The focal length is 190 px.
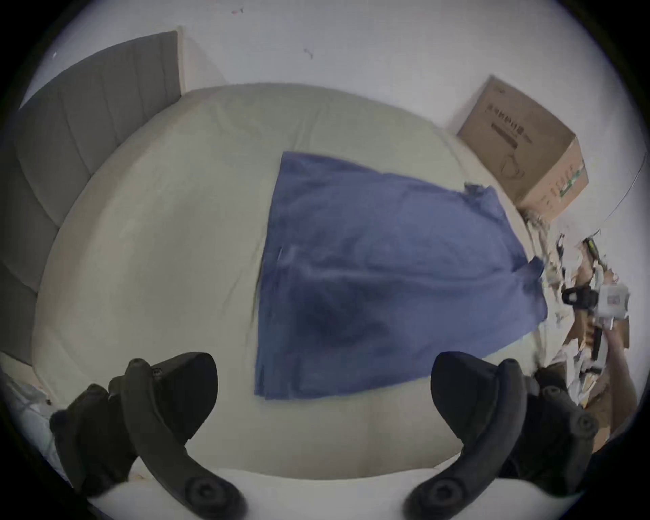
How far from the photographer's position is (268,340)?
16.6 centimetres

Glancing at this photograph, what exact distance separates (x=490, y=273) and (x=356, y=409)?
0.335 m

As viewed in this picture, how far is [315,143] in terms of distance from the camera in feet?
1.118

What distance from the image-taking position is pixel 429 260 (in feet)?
0.832

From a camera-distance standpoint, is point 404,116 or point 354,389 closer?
point 354,389

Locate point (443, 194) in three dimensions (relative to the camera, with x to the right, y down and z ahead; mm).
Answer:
(264, -149, 360)

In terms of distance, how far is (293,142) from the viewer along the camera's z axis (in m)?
0.328

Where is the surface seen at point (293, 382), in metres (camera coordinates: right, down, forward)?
(-0.029, 0.110, 0.152)

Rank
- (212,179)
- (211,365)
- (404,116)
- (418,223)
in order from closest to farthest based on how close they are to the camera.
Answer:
1. (211,365)
2. (212,179)
3. (418,223)
4. (404,116)

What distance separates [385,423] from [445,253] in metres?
0.252

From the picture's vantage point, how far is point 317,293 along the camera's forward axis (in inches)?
7.67

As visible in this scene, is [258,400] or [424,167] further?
[424,167]

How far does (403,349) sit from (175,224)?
0.318 metres

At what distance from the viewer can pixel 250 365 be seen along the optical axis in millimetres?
153

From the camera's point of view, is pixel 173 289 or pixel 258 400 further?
pixel 173 289

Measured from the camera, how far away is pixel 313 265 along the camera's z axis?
210 mm

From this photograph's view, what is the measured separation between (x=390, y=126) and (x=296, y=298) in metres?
0.621

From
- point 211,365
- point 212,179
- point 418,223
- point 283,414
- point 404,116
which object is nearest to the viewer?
point 211,365

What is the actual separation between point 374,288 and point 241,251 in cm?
15.7

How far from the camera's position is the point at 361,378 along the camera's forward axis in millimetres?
165

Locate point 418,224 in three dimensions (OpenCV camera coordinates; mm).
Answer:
(150, -59, 283)

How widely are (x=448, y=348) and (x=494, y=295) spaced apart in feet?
0.549

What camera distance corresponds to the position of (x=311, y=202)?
0.254 m
